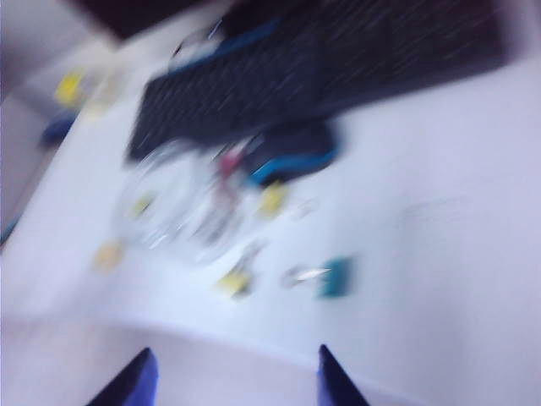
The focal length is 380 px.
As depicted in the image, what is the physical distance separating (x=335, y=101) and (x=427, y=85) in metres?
0.076

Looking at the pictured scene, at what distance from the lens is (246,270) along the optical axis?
322 mm

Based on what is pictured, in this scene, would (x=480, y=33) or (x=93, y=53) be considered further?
(x=93, y=53)

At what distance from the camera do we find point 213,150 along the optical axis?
436mm

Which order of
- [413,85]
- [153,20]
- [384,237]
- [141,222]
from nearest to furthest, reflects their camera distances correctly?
1. [384,237]
2. [413,85]
3. [141,222]
4. [153,20]

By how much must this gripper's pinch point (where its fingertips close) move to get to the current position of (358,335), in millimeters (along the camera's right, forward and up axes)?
(62, 148, -47)

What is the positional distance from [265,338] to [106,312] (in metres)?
0.201

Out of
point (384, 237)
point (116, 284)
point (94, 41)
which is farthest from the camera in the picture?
point (94, 41)

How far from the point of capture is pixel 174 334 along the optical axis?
1.347ft

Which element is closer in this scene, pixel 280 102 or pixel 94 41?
pixel 280 102

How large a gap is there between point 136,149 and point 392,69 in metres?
0.330

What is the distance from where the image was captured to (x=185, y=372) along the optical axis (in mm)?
377

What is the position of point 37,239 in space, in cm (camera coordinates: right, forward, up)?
(-34.6, 56.3, -5.5)

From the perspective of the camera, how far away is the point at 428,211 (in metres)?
0.259

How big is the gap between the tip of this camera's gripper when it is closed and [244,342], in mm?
206

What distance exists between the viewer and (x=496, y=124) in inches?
10.47

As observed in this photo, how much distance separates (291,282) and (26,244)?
18.76 inches

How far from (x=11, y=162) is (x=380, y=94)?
32.20 inches

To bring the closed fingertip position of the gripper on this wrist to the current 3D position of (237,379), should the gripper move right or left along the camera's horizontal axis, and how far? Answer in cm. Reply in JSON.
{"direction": "left", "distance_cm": 2.5}

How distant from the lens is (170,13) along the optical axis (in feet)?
1.573

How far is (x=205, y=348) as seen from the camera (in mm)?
379

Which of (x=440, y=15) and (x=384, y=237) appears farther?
(x=440, y=15)

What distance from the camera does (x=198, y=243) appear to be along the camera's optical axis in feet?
1.203

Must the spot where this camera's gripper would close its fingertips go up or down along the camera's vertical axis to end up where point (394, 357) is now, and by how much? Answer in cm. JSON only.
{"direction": "down", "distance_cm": 5.4}

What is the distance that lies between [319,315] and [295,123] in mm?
160

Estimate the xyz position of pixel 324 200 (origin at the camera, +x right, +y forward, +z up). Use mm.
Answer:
(40, 313, 1)

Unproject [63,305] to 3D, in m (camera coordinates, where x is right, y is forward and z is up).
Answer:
(-0.241, 0.441, -0.119)
